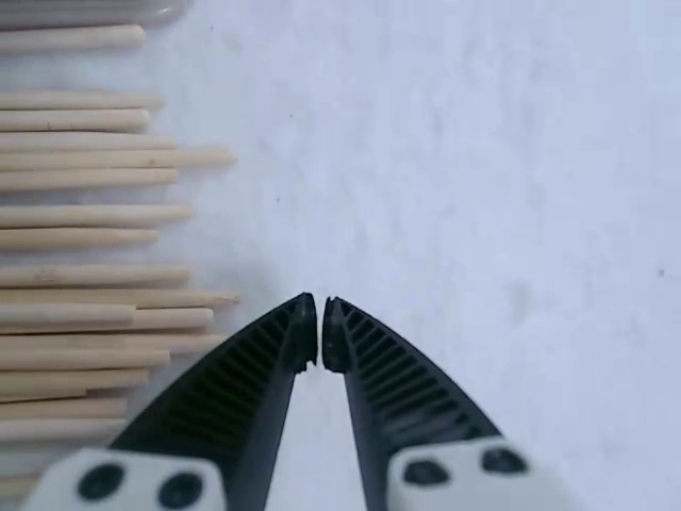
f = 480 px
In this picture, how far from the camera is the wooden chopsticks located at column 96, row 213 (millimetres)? 139 millimetres
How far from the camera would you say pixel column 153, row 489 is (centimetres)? 7.1 centimetres
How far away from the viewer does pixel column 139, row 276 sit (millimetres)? 140 millimetres
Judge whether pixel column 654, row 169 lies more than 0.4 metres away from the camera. no
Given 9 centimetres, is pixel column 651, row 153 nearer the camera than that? no
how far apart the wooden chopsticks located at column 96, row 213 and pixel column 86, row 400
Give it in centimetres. 5.3 centimetres
